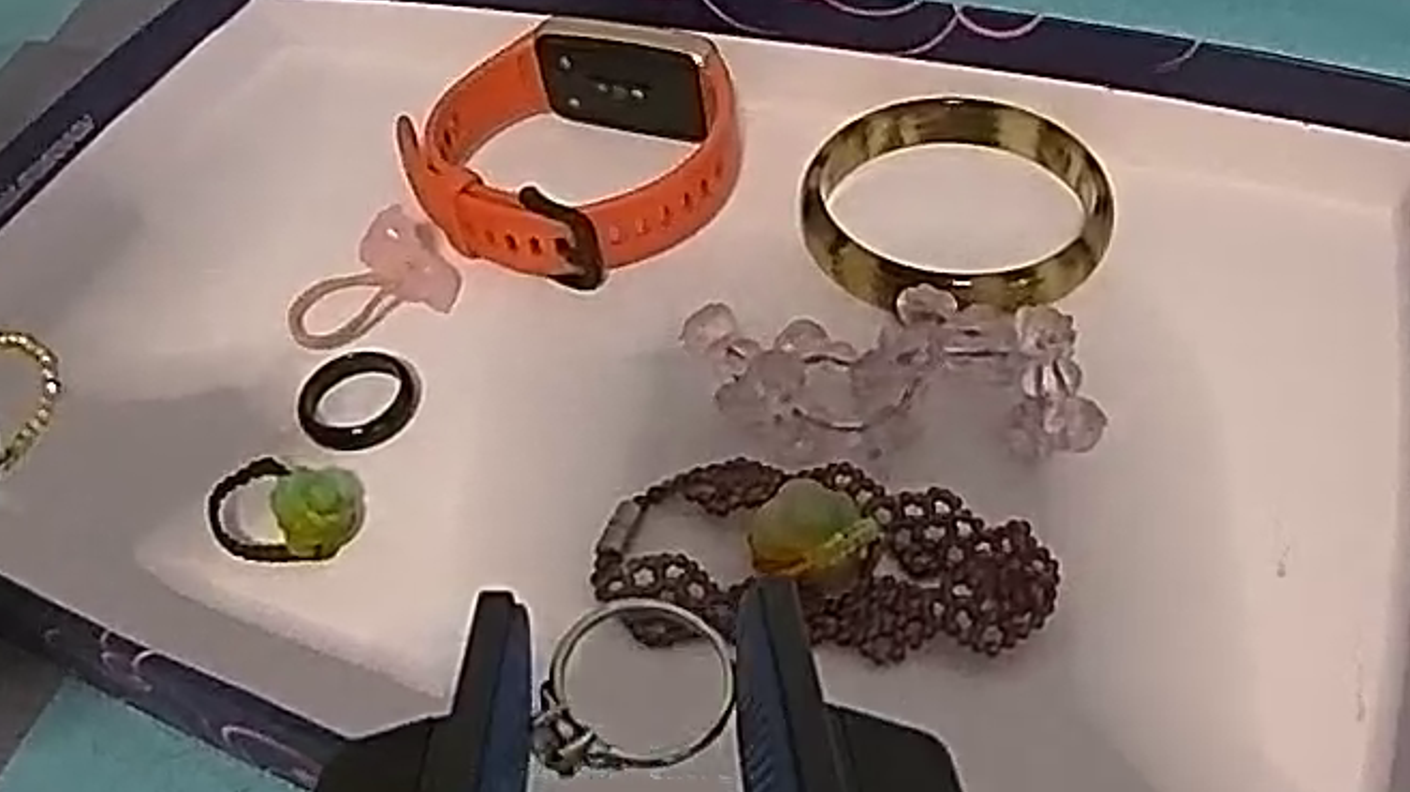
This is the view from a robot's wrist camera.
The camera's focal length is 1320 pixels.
the orange watch width: 3 inches
